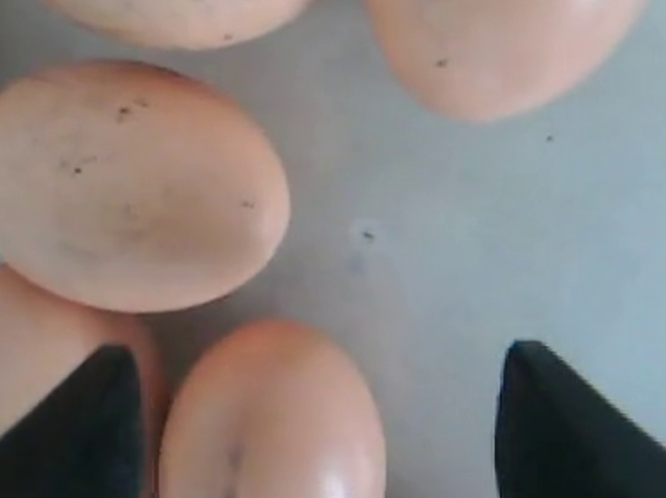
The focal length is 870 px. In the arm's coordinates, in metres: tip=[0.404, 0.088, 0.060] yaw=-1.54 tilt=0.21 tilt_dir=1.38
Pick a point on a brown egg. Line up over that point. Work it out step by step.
Brown egg: pixel (274, 447)
Going straight down, the gripper lands at: (375, 238)
Error right in the image ≈ -0.010 m
Error up in the image ≈ -0.019 m
Image right, in the arm's axes = (cos(yaw), sin(yaw)) = (cos(-1.54), sin(-1.54)) = (0.031, -1.000)
Image up, in the arm's axes = (-sin(yaw), cos(yaw)) = (1.000, 0.031)
Move = error right * image right + error up * image up = -0.010 * (0.031, -1.000) + (-0.019) * (1.000, 0.031) = (-0.019, 0.009) m
Goal = tip + move = (0.404, 0.088) + (-0.019, 0.009) = (0.385, 0.097) m
Distance to move = sqrt((-0.019)^2 + 0.009^2) = 0.021 m
Lined up before moving (within 0.02 m)? 0.021 >= 0.02, so no
